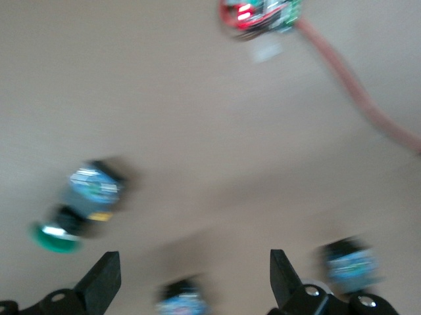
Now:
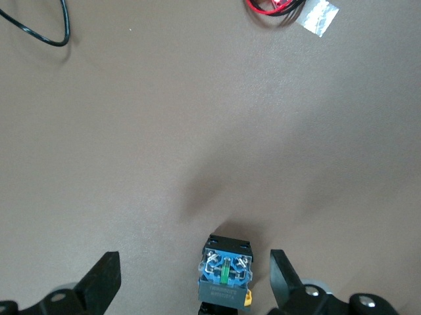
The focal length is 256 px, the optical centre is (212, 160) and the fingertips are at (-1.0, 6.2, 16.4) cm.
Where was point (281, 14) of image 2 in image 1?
[242, 30]
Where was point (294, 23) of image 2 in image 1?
[247, 42]
